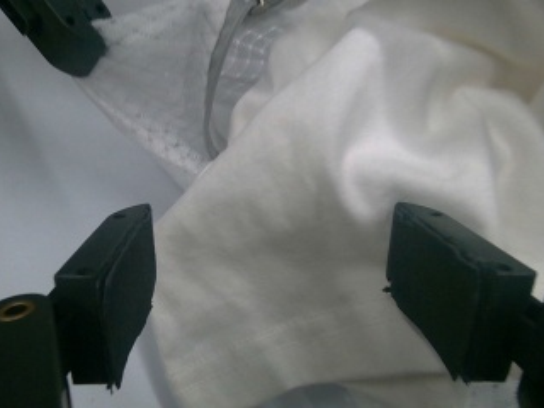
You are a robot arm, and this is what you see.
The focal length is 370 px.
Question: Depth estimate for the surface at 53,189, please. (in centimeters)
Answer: 17.4cm

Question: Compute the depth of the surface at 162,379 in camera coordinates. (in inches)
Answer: 5.4in

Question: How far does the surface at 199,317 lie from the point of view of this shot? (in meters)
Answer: 0.111m

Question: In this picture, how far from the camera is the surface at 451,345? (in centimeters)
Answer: 7.8cm

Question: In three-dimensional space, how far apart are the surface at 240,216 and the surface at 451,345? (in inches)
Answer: 2.2in

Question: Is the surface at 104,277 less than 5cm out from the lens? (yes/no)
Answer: no

